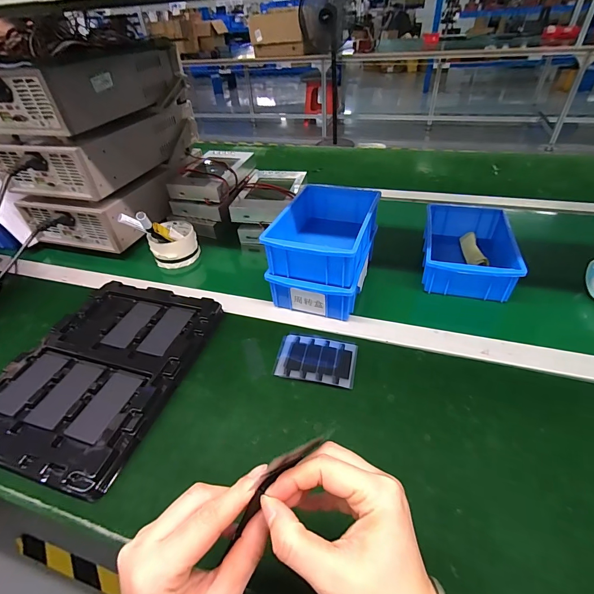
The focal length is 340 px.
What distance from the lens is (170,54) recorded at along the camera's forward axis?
0.697 meters

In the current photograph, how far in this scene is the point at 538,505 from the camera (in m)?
0.312

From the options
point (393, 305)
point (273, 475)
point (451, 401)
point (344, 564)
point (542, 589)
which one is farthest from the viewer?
point (393, 305)

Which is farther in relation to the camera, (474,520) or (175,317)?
(175,317)

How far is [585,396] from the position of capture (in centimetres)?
39.0

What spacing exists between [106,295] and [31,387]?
172mm

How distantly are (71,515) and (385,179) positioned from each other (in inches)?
36.40

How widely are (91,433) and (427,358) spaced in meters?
0.409

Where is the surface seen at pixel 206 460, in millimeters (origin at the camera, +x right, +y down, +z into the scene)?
(-96, 174, 361)

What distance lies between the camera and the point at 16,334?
1.739ft

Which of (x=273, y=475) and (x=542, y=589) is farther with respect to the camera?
(x=542, y=589)

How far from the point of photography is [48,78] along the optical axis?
475mm

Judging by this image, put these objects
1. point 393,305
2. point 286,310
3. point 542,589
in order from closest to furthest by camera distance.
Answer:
point 542,589 → point 286,310 → point 393,305

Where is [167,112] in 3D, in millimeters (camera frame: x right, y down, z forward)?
(-276, -396, 714)

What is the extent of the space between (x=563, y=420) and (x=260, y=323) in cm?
39.4

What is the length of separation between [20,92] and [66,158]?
101 millimetres

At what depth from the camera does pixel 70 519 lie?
1.080 feet

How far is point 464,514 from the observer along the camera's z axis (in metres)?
0.312

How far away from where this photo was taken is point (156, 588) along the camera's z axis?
181mm

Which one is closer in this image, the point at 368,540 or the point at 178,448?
the point at 368,540

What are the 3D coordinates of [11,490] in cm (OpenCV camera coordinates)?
(-29.2, 19.9, 34.9)

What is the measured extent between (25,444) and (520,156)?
129.9 centimetres

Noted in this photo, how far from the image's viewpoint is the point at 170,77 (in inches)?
27.56
